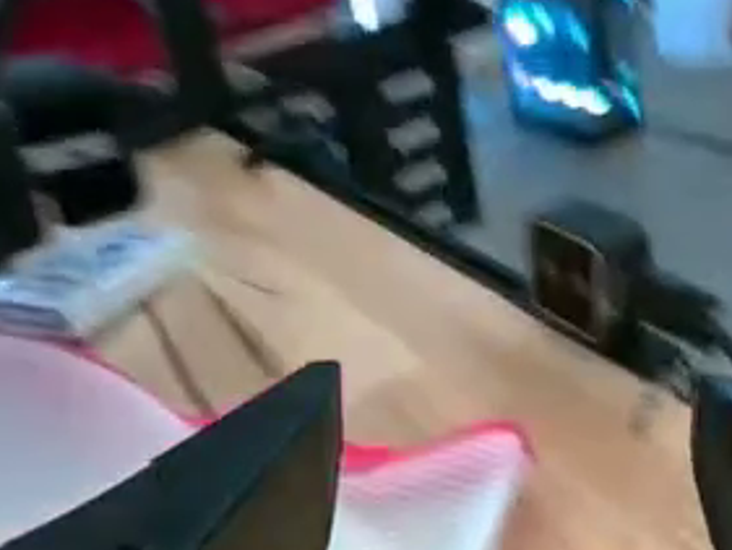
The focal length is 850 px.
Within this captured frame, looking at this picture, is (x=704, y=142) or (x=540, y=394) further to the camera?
(x=704, y=142)

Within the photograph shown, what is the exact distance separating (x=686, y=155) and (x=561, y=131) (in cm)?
51.5

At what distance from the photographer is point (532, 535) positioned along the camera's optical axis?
0.269m

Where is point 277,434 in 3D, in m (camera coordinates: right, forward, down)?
(-0.009, 0.084, 0.016)

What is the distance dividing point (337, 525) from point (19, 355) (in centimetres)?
21.0

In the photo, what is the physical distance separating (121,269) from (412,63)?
0.410m

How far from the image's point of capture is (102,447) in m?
0.352

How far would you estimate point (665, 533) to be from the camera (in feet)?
0.846

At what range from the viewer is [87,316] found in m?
0.436

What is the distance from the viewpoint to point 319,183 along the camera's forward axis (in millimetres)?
570

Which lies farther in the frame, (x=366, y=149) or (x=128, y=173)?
(x=366, y=149)

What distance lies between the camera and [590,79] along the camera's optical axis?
2957 millimetres

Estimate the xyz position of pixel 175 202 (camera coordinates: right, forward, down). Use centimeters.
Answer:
(-12.9, 59.2, -5.0)

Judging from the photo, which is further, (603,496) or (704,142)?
(704,142)

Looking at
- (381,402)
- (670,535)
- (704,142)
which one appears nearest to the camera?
(670,535)

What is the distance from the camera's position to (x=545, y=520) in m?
0.273

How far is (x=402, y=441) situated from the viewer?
0.322 meters

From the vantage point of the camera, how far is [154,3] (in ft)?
2.121

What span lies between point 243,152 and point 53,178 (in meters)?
0.296

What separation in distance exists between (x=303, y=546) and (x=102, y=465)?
272 millimetres

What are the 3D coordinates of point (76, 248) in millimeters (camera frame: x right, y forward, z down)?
(-161, 487, -15)

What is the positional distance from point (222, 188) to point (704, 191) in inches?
84.57

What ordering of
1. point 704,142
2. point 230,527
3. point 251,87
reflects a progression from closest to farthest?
point 230,527 → point 251,87 → point 704,142
